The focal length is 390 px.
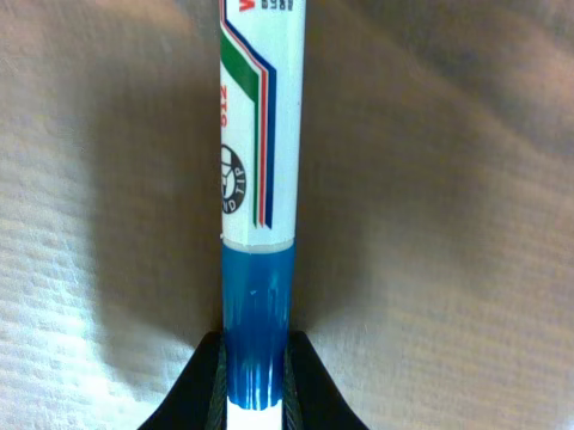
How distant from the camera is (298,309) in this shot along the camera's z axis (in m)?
0.095

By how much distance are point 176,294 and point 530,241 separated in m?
0.086

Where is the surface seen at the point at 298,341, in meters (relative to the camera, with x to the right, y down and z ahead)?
(0.002, 0.028, 0.087)

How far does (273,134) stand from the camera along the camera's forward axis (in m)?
0.070

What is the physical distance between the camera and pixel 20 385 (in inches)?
3.56

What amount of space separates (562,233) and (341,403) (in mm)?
73

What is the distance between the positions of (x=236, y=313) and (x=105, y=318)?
0.110 feet

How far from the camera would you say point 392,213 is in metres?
0.091

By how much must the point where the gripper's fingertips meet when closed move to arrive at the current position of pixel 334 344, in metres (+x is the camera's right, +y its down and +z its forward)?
(0.021, -0.001, 0.005)

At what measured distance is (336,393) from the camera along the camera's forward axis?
0.215 ft

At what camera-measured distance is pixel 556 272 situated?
0.102 meters

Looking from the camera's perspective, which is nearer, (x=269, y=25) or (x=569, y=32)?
(x=269, y=25)

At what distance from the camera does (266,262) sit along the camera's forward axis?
0.077 m

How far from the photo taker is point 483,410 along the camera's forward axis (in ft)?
0.367

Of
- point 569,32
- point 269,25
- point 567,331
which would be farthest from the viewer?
point 567,331

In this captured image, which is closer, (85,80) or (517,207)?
(85,80)

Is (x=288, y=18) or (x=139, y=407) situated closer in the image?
(x=288, y=18)

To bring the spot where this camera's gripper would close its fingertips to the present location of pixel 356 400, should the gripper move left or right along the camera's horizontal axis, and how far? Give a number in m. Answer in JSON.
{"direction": "right", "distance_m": 0.028}

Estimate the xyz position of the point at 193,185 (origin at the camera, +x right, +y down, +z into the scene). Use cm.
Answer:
(-2.1, -0.6, 8.3)

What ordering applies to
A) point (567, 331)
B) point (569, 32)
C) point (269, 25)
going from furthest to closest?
point (567, 331) > point (569, 32) > point (269, 25)

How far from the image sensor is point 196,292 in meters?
0.090

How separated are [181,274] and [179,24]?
53 mm

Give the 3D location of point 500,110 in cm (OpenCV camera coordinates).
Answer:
(4.6, -2.3, 8.8)

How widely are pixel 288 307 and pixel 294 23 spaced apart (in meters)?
0.056

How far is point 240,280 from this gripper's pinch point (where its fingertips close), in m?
0.026

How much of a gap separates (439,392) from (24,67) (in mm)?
126
